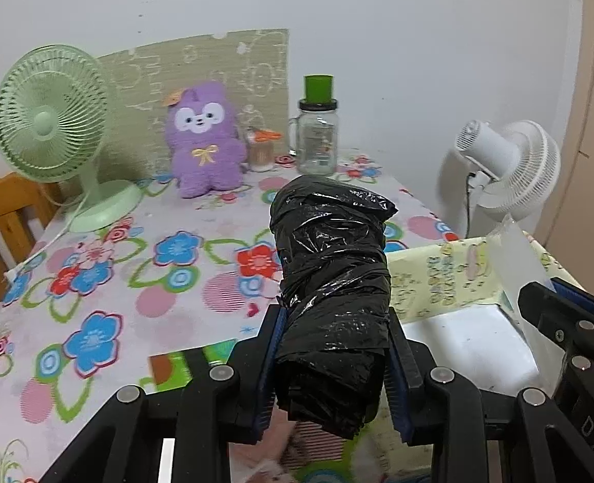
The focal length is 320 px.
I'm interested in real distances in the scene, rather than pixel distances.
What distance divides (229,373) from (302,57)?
0.650m

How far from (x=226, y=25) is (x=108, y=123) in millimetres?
301

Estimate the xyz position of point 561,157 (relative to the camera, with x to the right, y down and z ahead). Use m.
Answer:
(0.992, -0.316, 0.856)

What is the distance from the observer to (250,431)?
0.066 meters

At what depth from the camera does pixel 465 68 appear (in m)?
0.657

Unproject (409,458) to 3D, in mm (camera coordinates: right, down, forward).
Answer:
(59, 121, 137)

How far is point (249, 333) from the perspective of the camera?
0.304 metres

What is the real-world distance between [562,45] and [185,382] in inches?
52.35

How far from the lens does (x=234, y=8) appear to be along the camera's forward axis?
48.7cm

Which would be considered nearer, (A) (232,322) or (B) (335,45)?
(A) (232,322)

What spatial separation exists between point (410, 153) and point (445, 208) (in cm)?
26.0

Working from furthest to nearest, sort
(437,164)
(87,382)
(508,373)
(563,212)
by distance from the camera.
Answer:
(563,212) > (437,164) > (87,382) > (508,373)

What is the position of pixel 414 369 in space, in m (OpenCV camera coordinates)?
(0.032, 0.036, 0.079)

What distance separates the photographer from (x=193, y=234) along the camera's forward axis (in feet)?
1.475

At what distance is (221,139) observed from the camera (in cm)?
52.7

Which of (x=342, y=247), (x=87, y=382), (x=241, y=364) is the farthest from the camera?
(x=87, y=382)

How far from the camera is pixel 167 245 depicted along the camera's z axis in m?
0.428

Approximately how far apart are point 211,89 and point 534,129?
0.753m

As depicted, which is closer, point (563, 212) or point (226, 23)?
point (226, 23)

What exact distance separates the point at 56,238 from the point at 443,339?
61.4cm

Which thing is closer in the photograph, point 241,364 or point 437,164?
point 241,364

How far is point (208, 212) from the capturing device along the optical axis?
498 millimetres

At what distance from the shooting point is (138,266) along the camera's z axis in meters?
0.393
